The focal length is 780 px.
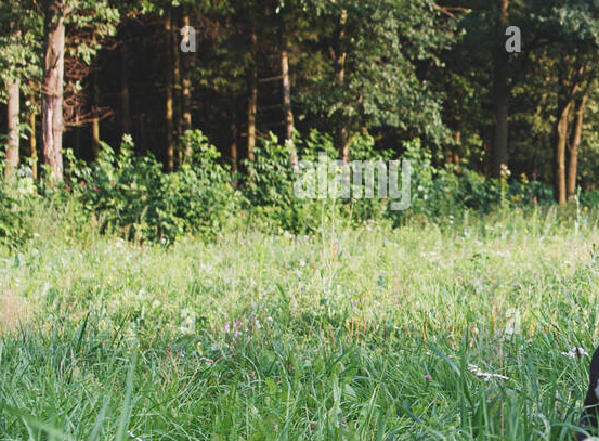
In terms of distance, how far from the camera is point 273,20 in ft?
71.2

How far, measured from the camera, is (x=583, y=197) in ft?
59.8

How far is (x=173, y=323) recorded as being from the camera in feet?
16.0

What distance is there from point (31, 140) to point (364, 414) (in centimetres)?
1565

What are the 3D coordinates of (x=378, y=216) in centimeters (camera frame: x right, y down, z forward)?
(135, -7, 1303)

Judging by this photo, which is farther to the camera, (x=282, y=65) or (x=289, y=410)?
(x=282, y=65)

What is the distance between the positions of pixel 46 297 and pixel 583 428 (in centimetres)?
417

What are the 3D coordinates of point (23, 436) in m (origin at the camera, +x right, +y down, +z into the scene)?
(-0.99, 0.78, 2.87)

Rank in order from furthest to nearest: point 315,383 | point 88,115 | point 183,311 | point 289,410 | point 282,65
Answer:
point 88,115 → point 282,65 → point 183,311 → point 315,383 → point 289,410

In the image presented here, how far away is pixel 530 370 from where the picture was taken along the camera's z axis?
10.1 ft

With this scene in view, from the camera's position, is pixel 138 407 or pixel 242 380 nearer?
pixel 138 407

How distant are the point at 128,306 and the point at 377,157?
1079cm

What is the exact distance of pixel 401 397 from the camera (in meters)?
3.33

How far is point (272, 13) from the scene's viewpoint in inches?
848

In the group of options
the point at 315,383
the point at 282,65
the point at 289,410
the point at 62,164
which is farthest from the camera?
the point at 282,65

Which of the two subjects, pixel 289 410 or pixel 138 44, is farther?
pixel 138 44

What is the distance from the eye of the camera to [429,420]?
278 cm

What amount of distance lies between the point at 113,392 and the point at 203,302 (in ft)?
7.60

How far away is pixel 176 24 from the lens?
24.0 m

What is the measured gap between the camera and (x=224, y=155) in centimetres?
3023

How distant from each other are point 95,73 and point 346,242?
22.1 meters

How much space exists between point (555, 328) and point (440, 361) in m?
0.88

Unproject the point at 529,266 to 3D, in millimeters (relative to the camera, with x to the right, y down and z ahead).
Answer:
(2027, 403, 6730)
